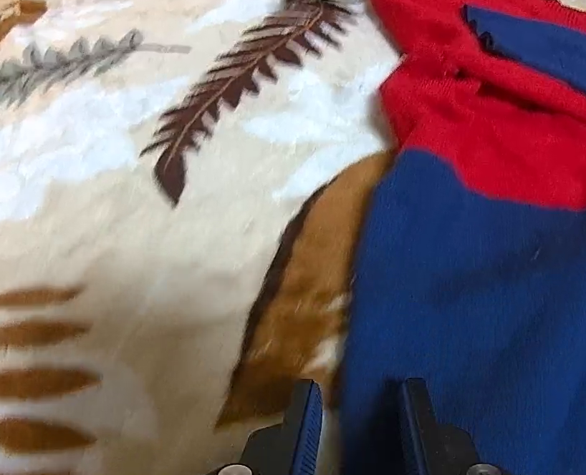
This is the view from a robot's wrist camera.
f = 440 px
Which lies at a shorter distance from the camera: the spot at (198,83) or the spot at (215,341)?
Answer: The spot at (215,341), it seems.
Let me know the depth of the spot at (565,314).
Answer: 13.0 cm from the camera.
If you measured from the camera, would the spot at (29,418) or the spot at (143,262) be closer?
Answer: The spot at (29,418) is closest.
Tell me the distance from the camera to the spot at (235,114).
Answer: Around 20.6 cm.
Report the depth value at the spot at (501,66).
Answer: It's about 21.0 cm away.
